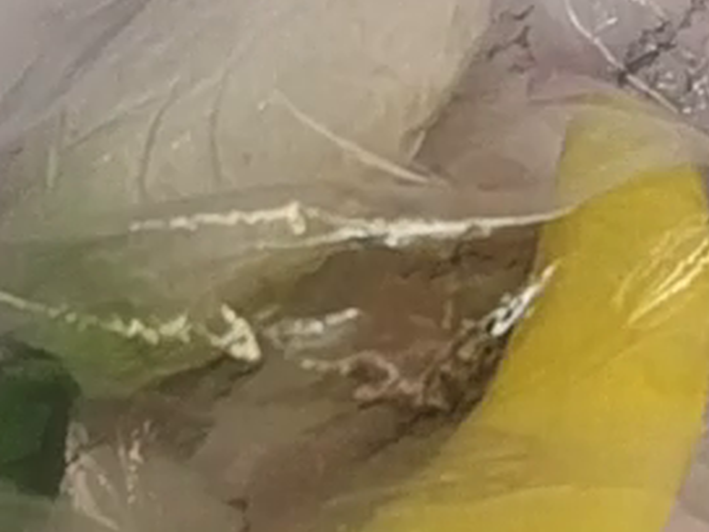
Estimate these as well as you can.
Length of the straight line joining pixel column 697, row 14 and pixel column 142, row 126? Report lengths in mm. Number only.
183
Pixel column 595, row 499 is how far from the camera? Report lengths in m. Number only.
0.124
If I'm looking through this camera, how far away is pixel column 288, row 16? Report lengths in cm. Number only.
14.2
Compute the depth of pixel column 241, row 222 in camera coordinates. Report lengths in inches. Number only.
5.2
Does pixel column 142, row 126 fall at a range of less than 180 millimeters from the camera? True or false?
true
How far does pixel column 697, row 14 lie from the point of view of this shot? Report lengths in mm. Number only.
243
